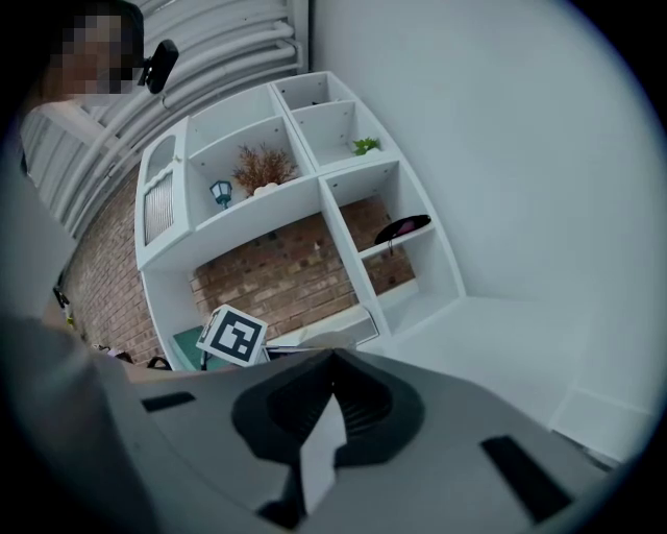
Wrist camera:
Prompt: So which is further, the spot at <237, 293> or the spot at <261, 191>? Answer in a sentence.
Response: The spot at <237, 293> is further.

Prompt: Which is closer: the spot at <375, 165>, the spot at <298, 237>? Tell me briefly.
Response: Should be the spot at <375, 165>.

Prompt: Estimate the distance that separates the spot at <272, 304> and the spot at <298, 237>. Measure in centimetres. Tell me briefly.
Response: Straight line: 32cm.

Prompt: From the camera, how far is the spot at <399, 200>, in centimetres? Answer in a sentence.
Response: The depth is 52cm.

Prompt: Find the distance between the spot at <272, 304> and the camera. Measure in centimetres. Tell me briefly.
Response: Somewhere near 67cm.

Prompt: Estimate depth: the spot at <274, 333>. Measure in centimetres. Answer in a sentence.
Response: It's roughly 66cm from the lens.

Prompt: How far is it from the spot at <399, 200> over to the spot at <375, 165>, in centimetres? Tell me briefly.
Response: About 17cm.

